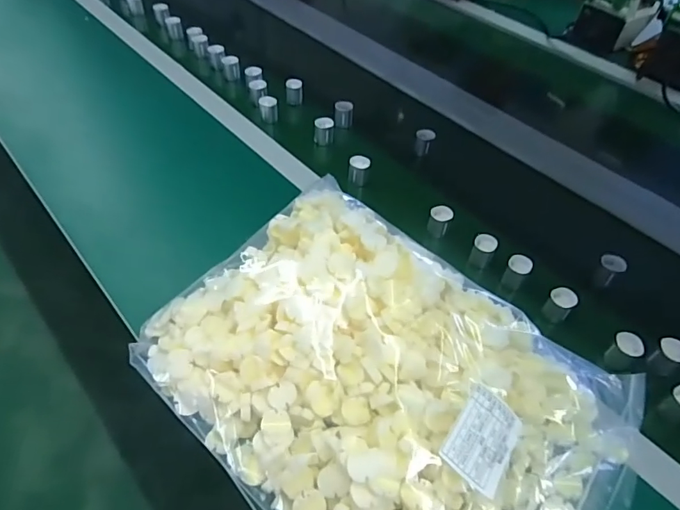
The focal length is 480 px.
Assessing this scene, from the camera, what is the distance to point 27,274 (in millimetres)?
1532

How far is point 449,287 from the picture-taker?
0.514 meters

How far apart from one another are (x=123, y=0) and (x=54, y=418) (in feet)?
3.453

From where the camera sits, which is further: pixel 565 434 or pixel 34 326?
pixel 34 326

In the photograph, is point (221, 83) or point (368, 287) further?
point (221, 83)

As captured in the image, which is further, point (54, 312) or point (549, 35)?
point (54, 312)

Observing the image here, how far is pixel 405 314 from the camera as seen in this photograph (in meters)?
0.488

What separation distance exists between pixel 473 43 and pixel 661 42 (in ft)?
1.709

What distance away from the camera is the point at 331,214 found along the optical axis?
0.564 m

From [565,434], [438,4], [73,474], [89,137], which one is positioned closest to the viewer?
[565,434]

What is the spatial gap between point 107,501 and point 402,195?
948mm

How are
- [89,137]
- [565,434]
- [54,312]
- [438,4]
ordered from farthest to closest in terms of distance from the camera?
1. [54,312]
2. [438,4]
3. [89,137]
4. [565,434]

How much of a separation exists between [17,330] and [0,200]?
1.640ft

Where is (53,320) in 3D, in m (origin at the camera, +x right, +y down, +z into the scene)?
(-0.879, 0.201, 1.468)

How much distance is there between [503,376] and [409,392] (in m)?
0.094

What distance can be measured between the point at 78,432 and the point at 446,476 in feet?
3.721

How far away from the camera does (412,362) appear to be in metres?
0.467

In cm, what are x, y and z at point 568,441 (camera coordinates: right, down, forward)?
(22.3, 18.2, 45.7)

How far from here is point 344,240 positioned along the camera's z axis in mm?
534

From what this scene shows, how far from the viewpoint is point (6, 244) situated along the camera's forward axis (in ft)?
5.229

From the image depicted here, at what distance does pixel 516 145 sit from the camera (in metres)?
0.962

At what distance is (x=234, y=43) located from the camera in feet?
7.588

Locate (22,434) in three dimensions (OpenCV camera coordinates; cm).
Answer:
(-80.4, 45.6, 120.6)
